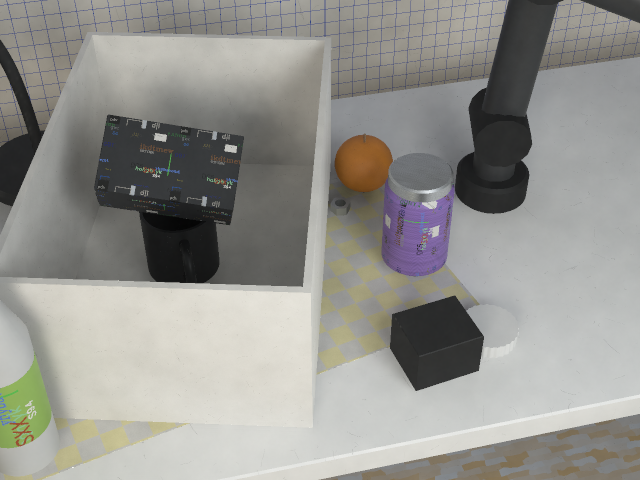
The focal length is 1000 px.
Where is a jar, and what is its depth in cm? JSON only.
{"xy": [417, 214], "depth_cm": 96.6}
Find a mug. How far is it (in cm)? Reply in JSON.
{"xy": [179, 248], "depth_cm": 97.7}
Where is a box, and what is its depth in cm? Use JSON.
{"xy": [168, 170], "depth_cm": 92.2}
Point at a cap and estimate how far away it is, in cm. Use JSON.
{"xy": [495, 329], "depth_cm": 95.6}
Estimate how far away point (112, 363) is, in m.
0.84
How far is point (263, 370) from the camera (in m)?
0.84
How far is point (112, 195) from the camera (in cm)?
92.3
